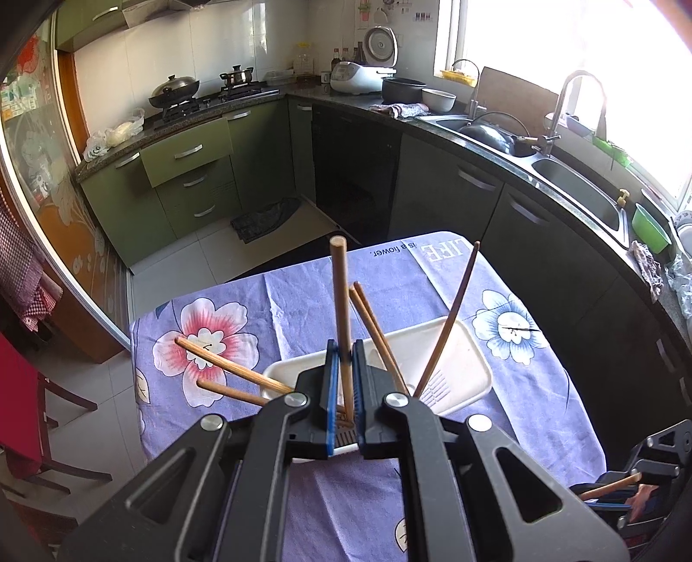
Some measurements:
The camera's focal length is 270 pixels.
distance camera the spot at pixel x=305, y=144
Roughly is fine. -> approx. 1342 mm
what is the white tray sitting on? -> It's on a table covered with a purple floral tablecloth.
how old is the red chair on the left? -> Can't tell its age from a photo.
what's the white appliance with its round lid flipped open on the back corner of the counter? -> a rice cooker
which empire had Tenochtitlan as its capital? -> Tenochtitlan was the capital of the Aztec Empire.
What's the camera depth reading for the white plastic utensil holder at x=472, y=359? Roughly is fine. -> approx. 163 mm
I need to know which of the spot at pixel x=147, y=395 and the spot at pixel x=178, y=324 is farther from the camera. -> the spot at pixel x=178, y=324
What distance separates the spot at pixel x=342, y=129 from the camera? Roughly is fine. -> approx. 1025 mm
